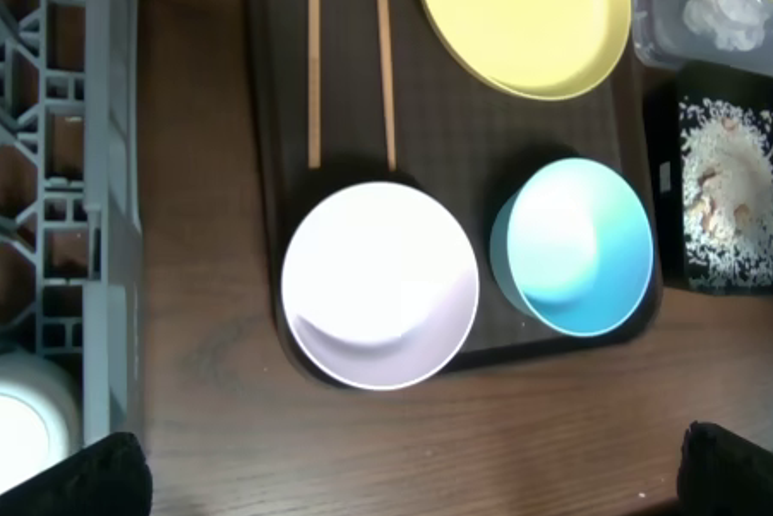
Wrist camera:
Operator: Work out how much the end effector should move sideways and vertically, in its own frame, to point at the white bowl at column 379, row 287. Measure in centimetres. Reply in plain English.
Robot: In the gripper's own frame, pointing the fingers straight at the white bowl at column 379, row 287 calls for a shift of 1.6 centimetres left and 10.3 centimetres down.
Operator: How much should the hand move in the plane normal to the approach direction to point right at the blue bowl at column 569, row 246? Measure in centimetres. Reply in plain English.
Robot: The sideways and vertical offset from the gripper's axis to the blue bowl at column 569, row 246 is 12.3 centimetres right and 9.9 centimetres down.
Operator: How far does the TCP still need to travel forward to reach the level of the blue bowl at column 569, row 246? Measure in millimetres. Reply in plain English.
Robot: The gripper's remaining advance to be level with the blue bowl at column 569, row 246 is 306 millimetres.
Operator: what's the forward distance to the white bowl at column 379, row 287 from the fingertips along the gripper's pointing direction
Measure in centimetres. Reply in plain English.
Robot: Counting only the direction the gripper points, the white bowl at column 379, row 287 is ahead of the jaw tips by 24.8 centimetres.
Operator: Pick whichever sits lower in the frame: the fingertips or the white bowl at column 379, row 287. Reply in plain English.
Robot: In the frame, the fingertips appear lower than the white bowl at column 379, row 287.
